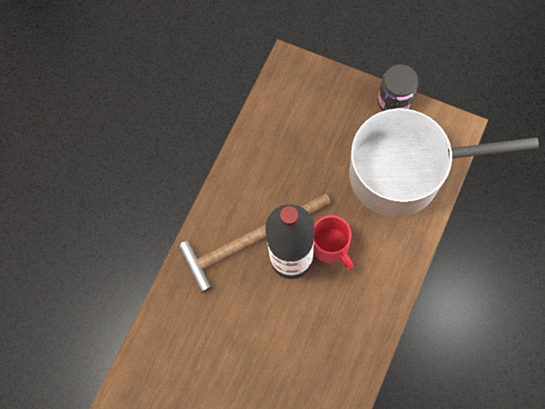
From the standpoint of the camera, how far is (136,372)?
147.7 centimetres

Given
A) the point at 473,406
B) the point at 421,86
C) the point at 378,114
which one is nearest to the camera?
the point at 378,114

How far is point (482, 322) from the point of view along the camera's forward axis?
215.8 centimetres

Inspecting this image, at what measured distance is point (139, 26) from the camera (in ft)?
8.225

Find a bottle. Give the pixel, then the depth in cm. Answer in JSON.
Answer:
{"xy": [290, 240], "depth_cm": 128.3}

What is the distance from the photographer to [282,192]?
158.2 cm

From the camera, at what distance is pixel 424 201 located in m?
1.488

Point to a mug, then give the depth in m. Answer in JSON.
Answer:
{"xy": [332, 240], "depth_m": 1.541}

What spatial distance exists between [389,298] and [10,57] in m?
1.646

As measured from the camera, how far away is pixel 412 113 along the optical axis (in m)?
1.512

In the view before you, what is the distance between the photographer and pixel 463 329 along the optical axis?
7.068ft

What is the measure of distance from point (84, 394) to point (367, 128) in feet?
3.909

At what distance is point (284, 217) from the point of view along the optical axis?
4.068ft

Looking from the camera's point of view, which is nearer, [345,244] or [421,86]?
[345,244]

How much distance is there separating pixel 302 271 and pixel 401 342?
0.785 m

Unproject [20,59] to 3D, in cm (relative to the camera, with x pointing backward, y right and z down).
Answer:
(-248.6, -84.9, -49.0)

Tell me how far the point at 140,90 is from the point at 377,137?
1.083m

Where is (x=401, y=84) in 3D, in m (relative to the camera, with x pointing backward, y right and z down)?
(-1.533, 0.268, -0.249)

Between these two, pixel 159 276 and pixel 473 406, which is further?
pixel 473 406
